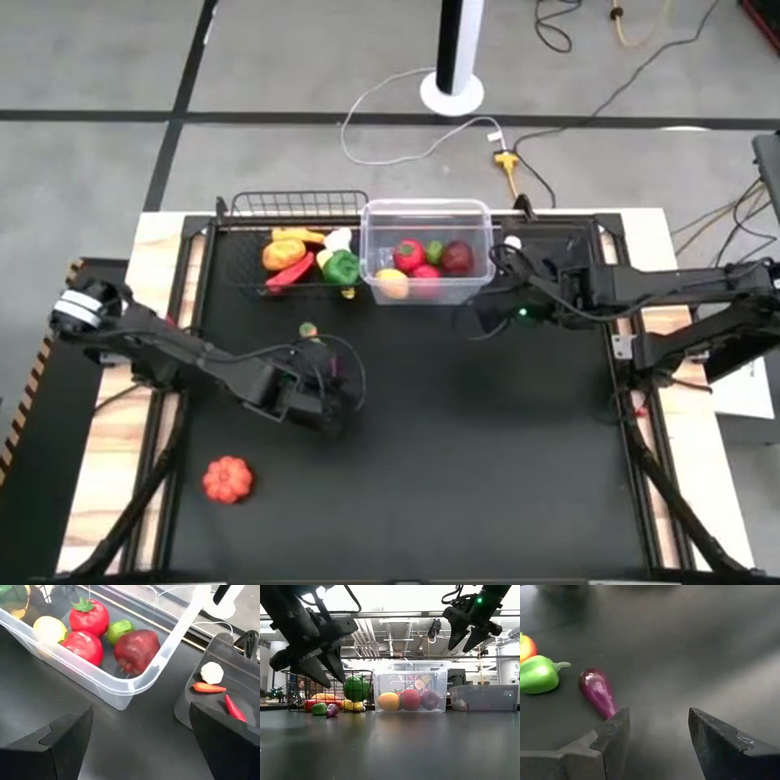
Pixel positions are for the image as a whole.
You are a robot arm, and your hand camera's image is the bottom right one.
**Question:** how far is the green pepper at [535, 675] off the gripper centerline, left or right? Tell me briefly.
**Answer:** I'd say 0.096 m left.

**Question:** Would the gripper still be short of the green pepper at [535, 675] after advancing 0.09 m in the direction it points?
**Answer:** No.

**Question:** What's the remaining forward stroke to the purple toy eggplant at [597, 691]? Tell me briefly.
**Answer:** Close to 0.044 m.

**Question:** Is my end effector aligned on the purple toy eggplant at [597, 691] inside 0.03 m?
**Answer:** No.

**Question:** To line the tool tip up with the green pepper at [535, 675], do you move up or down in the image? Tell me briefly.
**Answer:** It has to go up to point at the green pepper at [535, 675].

